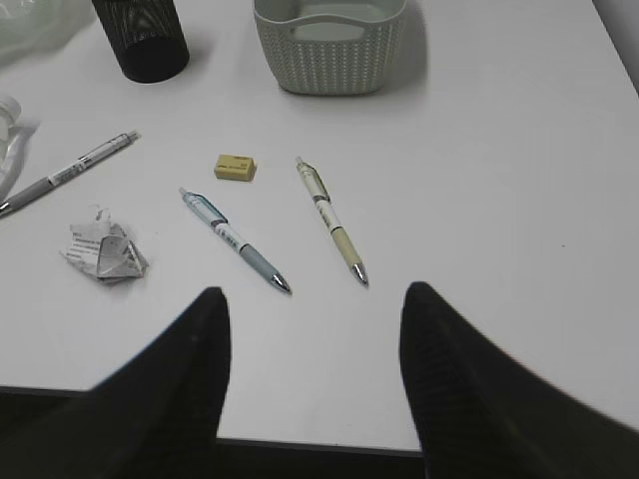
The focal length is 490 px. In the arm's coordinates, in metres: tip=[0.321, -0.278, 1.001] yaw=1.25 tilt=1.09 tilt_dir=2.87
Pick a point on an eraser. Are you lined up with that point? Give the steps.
Eraser: pixel (235, 166)
Spot straight below the gripper: below the picture
Gap right in the picture ≈ -0.086 m
Gap up in the picture ≈ 0.260 m
Picture right, in the arm's axes = (cos(yaw), sin(yaw)) = (cos(1.25), sin(1.25)) = (0.315, 0.949)
Picture up, in the arm's axes = (-sin(yaw), cos(yaw)) = (-0.949, 0.315)
Move = gap right × picture right + gap up × picture up = -0.086 × (0.315, 0.949) + 0.260 × (-0.949, 0.315) = (-0.274, 0.000) m
Target = tip + move = (0.321, -0.278) + (-0.274, 0.000) = (0.047, -0.278) m
Distance to move = √((-0.274)² + 0.000²) = 0.274 m
Lined up (within 0.02 m)? 0.274 ≥ 0.02, so no
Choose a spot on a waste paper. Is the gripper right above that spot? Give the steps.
Waste paper: pixel (103, 252)
Spot straight below the gripper: below the picture
Gap right in the picture ≈ -0.174 m
Gap up in the picture ≈ 0.159 m
Picture right, in the arm's axes = (cos(yaw), sin(yaw)) = (cos(1.25), sin(1.25)) = (0.315, 0.949)
Picture up, in the arm's axes = (-sin(yaw), cos(yaw)) = (-0.949, 0.315)
Move = gap right × picture right + gap up × picture up = -0.174 × (0.315, 0.949) + 0.159 × (-0.949, 0.315) = (-0.206, -0.115) m
Target = tip + move = (0.321, -0.278) + (-0.206, -0.115) = (0.115, -0.393) m
Distance to move = √((-0.206)² + (-0.115)²) = 0.236 m
Lined up (within 0.02 m)? 0.236 ≥ 0.02, so no
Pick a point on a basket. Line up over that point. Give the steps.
Basket: pixel (328, 45)
Spot straight below the gripper: below the picture
Gap right in the picture ≈ 0.005 m
Gap up in the picture ≈ 0.349 m
Picture right, in the arm's axes = (cos(yaw), sin(yaw)) = (cos(1.25), sin(1.25)) = (0.315, 0.949)
Picture up, in the arm's axes = (-sin(yaw), cos(yaw)) = (-0.949, 0.315)
Move = gap right × picture right + gap up × picture up = 0.005 × (0.315, 0.949) + 0.349 × (-0.949, 0.315) = (-0.330, 0.115) m
Target = tip + move = (0.321, -0.278) + (-0.330, 0.115) = (-0.009, -0.163) m
Distance to move = √((-0.330)² + 0.115²) = 0.349 m
Already lined up (within 0.02 m)? 0.349 ≥ 0.02, so no
